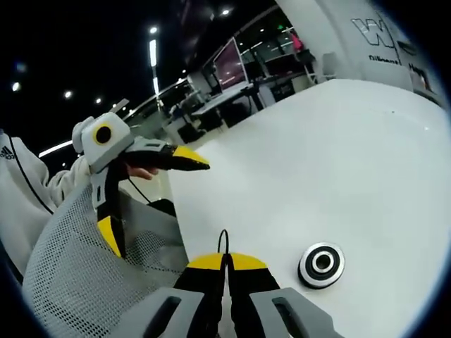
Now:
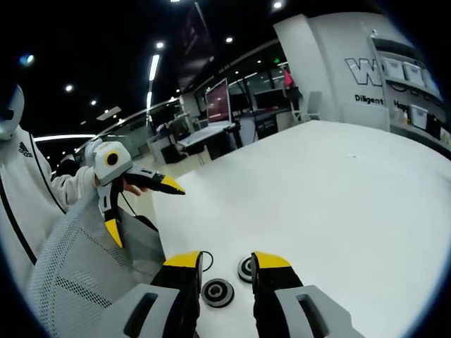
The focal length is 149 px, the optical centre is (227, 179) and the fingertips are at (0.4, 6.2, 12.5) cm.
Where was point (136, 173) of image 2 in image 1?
[139, 149]
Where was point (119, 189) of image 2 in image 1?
[121, 175]
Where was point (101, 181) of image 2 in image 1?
[94, 167]
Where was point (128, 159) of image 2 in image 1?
[126, 132]
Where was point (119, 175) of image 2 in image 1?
[116, 156]
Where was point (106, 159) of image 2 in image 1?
[95, 136]
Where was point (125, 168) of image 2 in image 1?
[123, 146]
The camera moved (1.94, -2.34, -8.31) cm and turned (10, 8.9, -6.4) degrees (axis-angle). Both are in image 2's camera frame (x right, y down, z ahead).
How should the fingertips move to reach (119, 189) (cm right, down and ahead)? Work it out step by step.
Same point in image 1: (121, 175)
Lens distortion: significant, but it mostly cancels in the depth
Corrected for the turn = (121, 175) rotated by (-10, -8.9, 6.4) degrees = (81, 187)
Parallax in x = 81 - 119 = -38 px
Pixels from centre = 81 - 227 = -146 px
Depth = (focal length × move right - pixels from centre × move ahead) / parallax = (149 × 1.94 - (-146) × (-8.31)) / (-38) = (289.06 - 1213.26) / (-38) = -924.2 / (-38) = 24.3 cm
Right of the camera ≈ -21.8 cm
Down from the camera ≈ 1.9 cm
Offset = (right, down, depth) - fingertips = (-21.8, 1.9, 24.3) - (0.4, 6.2, 12.5) = (-22.2, -4.3, 11.8) cm
Between the fingers? no
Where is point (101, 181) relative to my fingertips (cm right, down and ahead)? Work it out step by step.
Same point in image 1: (94, 167)
Lens distortion: too large to triangulate
Estimated depth ≈ 19.4 cm
Right of the camera ≈ -22.2 cm
Down from the camera ≈ 0.3 cm
Offset = (right, down, depth) - fingertips = (-22.2, 0.3, 19.4) - (0.4, 6.2, 12.5) = (-22.6, -5.9, 6.9) cm
Between the fingers? no
